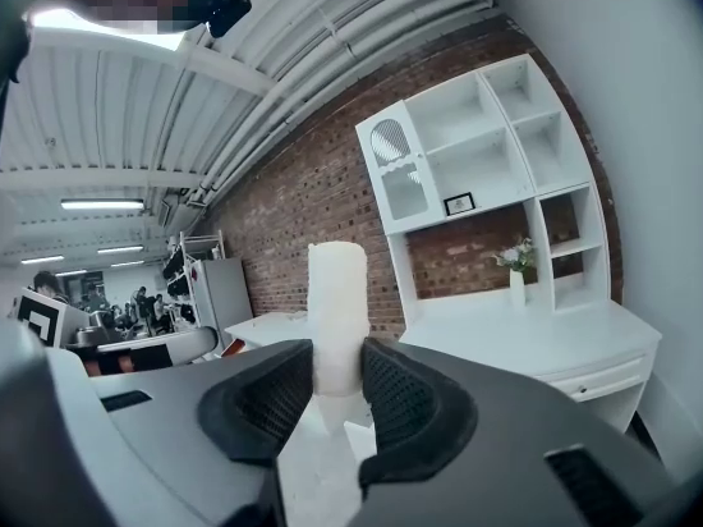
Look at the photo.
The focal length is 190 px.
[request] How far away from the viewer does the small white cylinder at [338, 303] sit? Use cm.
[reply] ~9.8 cm
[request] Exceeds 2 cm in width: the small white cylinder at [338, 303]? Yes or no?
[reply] Yes
